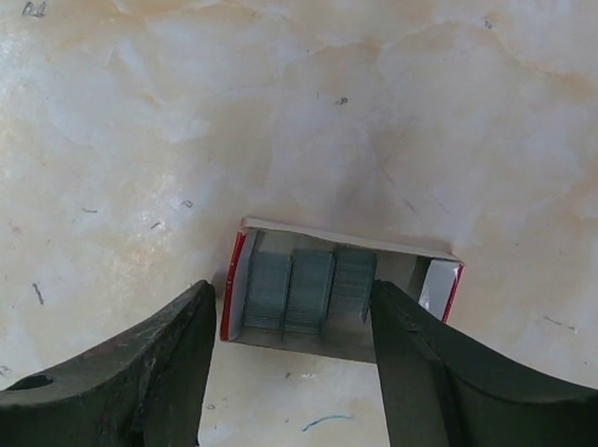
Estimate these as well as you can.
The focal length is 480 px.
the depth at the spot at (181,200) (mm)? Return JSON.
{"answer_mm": 144}

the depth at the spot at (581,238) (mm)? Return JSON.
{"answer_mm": 152}

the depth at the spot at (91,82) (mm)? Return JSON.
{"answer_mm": 134}

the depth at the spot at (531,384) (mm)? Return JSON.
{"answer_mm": 69}

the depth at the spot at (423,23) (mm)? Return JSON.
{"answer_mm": 133}

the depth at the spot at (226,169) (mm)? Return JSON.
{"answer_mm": 142}

